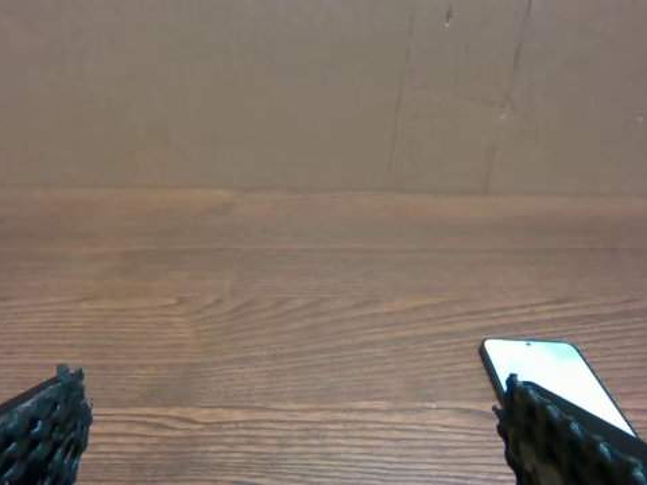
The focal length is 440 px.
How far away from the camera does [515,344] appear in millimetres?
356

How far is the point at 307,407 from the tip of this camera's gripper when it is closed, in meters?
0.217

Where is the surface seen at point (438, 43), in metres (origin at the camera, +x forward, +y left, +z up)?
(0.550, -0.142, 0.247)

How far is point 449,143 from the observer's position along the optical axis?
61.4 centimetres

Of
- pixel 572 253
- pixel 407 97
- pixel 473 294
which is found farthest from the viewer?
pixel 407 97

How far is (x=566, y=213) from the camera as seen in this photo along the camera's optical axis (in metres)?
0.608

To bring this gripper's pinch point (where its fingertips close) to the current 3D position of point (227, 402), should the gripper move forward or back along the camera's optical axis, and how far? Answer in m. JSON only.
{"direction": "forward", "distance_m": 0.201}

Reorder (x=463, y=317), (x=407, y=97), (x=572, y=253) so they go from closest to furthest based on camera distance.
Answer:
(x=463, y=317) < (x=572, y=253) < (x=407, y=97)

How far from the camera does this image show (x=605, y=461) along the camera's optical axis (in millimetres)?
68

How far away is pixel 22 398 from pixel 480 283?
0.426 m

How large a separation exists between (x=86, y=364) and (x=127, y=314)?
0.060 metres

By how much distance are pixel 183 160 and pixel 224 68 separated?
0.442ft

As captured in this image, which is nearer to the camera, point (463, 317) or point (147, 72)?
point (463, 317)

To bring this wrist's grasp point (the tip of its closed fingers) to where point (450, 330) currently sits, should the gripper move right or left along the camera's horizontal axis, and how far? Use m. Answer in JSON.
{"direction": "right", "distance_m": 0.114}

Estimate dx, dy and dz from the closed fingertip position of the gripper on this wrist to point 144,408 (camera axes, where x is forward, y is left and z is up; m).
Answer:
(0.190, 0.113, -0.078)

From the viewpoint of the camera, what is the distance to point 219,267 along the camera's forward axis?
0.438 metres

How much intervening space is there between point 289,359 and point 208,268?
0.483 ft

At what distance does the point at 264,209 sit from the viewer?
1.833ft

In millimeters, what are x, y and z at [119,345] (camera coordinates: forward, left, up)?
(334, 161, -81)

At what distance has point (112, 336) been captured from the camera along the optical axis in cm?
34.2

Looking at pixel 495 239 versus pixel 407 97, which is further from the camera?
pixel 407 97

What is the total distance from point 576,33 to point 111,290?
0.620 m

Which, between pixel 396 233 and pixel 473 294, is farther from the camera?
pixel 396 233

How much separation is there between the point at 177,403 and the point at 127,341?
0.079 metres

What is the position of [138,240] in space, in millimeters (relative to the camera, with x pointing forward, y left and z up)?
(472, 205, 2)

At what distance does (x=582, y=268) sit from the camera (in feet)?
1.585

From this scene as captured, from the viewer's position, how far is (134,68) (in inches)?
20.73
